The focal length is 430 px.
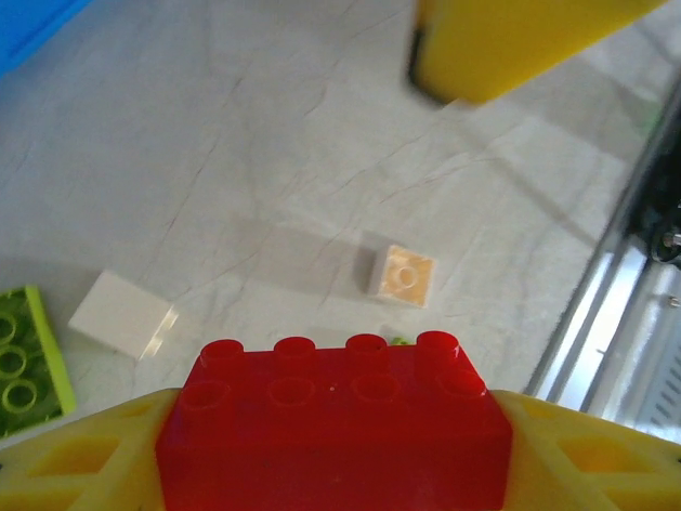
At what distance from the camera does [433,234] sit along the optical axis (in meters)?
0.29

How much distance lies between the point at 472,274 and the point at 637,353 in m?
0.16

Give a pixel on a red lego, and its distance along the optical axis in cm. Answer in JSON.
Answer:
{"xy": [334, 430], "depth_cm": 7.4}

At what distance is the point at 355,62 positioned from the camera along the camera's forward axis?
28.8cm

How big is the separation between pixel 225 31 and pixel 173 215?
121mm

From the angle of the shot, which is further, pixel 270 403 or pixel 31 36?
pixel 31 36

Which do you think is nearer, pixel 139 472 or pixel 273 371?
pixel 139 472

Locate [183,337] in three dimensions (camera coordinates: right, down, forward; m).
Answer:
(-0.086, 0.045, 0.231)

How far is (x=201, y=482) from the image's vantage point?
0.233ft

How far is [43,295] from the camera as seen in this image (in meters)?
0.21

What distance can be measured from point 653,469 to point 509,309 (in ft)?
0.82

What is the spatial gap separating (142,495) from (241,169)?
21.1 cm

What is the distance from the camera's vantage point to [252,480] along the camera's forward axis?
72mm

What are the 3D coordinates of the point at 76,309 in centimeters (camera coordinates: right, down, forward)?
(-13.7, 2.8, 21.6)

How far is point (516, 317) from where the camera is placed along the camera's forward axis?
30.4 centimetres

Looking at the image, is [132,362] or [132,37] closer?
[132,362]

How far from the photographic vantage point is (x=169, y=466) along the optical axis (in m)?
0.07

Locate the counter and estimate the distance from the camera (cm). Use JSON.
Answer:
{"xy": [243, 147], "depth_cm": 25.5}

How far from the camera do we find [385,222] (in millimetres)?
280
